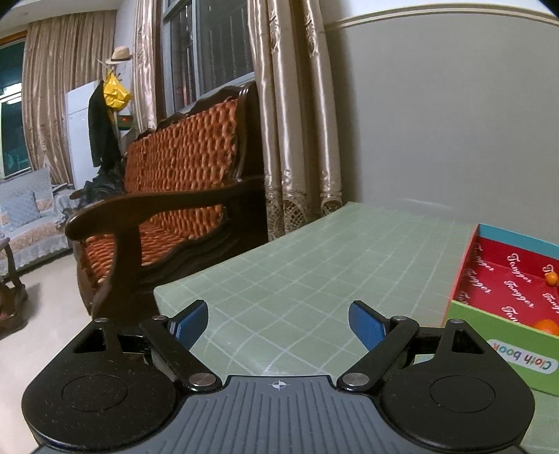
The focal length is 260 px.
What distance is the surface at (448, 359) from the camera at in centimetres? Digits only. 6.2
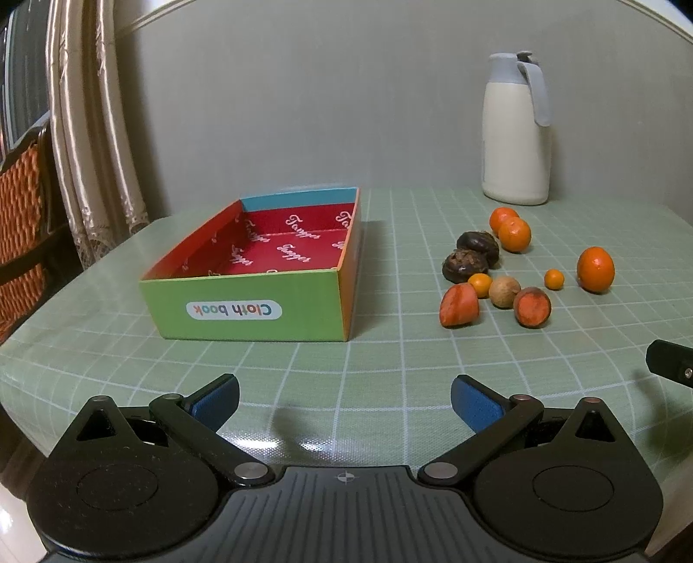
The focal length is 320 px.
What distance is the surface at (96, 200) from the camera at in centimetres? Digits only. 58.4
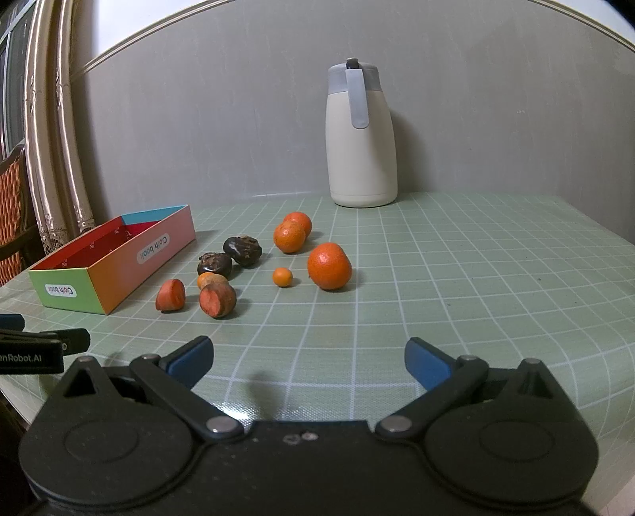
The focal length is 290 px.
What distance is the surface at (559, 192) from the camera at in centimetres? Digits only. 53.9
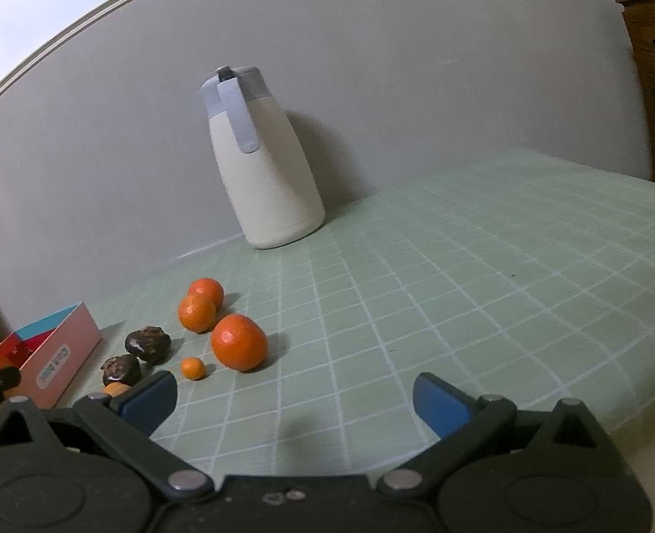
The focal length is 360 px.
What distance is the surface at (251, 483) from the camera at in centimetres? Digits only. 5.3
